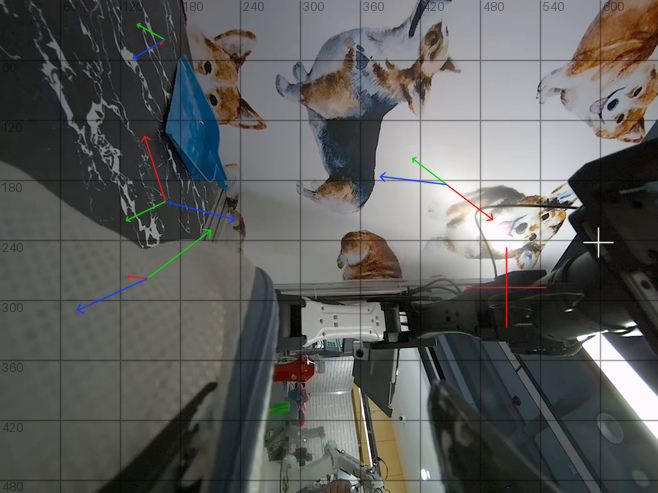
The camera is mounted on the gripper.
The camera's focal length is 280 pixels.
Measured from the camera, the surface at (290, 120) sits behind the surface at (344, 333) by 8.3 cm.
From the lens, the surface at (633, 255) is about 17.8 cm away.
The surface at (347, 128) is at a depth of 53.5 cm.
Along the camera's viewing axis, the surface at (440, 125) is 54.5 cm out.
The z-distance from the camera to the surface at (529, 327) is 29.1 cm.
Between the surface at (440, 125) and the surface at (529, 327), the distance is 39.9 cm.
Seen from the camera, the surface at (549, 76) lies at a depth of 50.5 cm.
